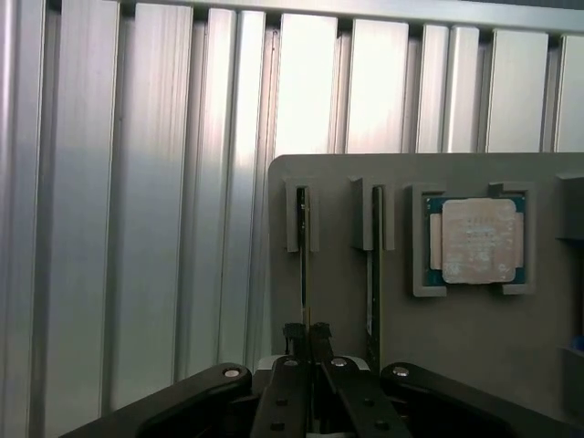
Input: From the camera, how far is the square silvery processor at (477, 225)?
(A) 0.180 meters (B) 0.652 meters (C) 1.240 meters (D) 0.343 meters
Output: A
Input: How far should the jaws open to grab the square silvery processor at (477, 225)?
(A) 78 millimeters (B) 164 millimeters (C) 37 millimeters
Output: C
